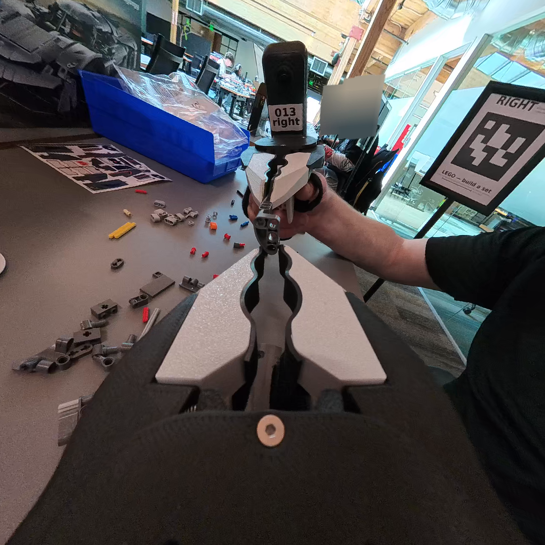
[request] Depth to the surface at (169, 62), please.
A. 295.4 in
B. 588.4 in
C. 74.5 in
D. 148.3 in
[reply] C.
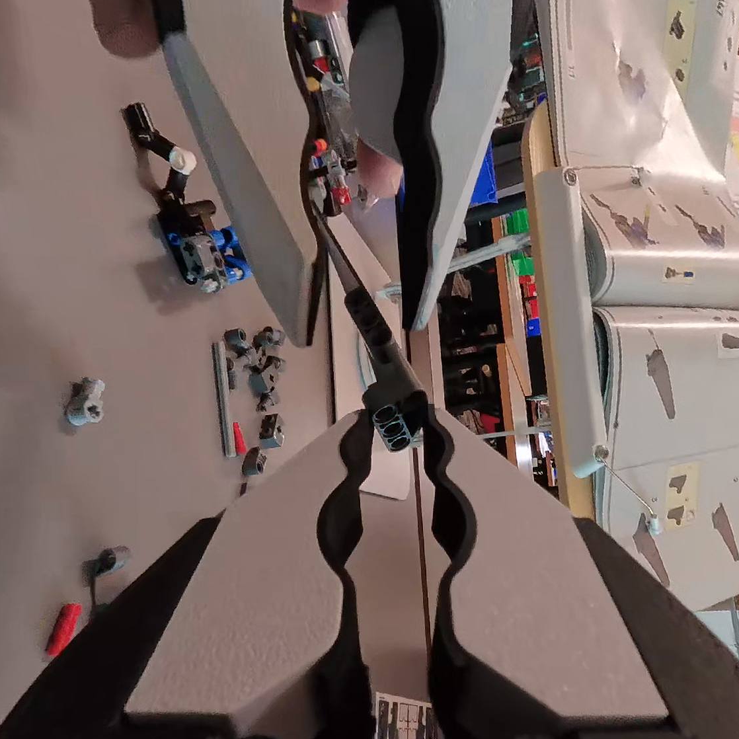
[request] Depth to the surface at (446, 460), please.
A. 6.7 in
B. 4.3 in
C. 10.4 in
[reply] B.
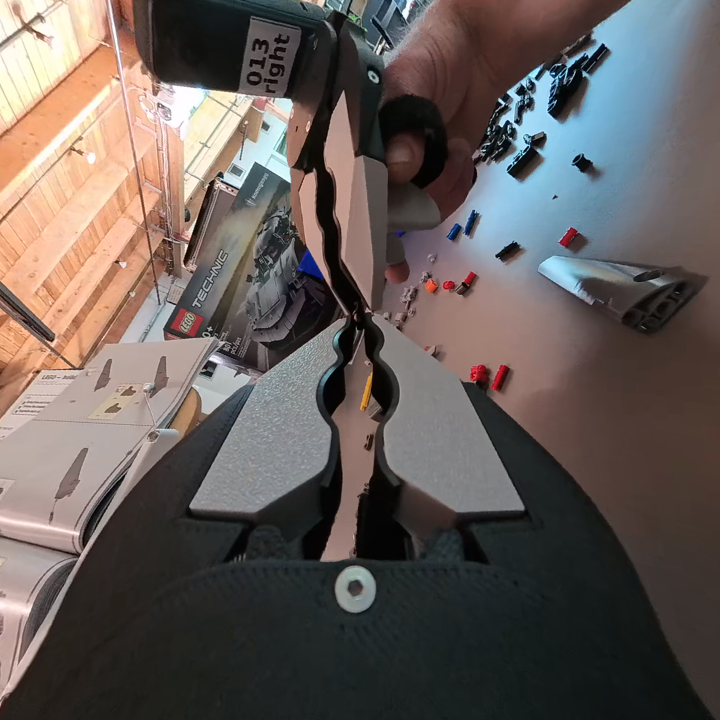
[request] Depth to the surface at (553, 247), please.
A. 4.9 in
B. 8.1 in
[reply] B.
